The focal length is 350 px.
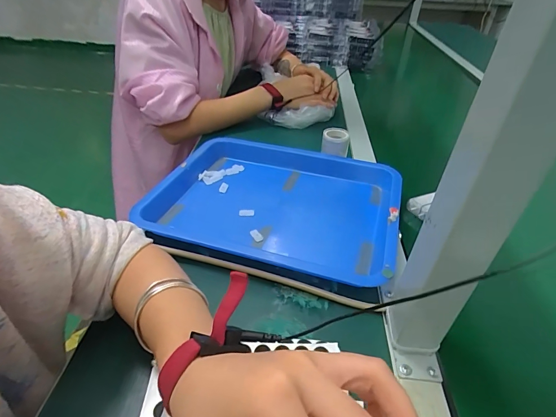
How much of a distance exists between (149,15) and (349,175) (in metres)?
0.449

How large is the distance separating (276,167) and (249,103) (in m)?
0.205

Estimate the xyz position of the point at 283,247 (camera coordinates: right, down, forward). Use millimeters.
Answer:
(7, 52, 462)

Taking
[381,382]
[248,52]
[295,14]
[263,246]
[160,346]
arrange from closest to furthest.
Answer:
[381,382]
[160,346]
[263,246]
[248,52]
[295,14]

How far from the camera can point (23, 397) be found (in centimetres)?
28.3

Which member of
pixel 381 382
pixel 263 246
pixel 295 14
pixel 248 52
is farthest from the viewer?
pixel 295 14

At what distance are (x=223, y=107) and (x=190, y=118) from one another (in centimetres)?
7.5

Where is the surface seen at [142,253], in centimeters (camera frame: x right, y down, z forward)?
(-12.3, 4.1, 31.3)

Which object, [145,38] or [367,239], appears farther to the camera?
[145,38]

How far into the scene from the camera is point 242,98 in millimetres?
707

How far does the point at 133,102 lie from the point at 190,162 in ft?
0.863

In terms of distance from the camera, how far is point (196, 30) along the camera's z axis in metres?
0.691

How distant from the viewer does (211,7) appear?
722mm

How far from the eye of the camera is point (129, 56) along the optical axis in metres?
0.627

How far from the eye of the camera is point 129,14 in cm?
62.0

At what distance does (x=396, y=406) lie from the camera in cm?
15.3

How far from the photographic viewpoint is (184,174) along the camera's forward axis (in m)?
0.530

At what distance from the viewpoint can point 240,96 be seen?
70.5cm

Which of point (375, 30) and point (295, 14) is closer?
point (375, 30)

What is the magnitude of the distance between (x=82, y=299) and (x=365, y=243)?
0.331 metres

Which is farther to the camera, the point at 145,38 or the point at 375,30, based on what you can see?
the point at 375,30

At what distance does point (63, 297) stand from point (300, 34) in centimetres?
103.8

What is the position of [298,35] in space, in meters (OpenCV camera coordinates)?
(0.064, -0.538, 1.075)
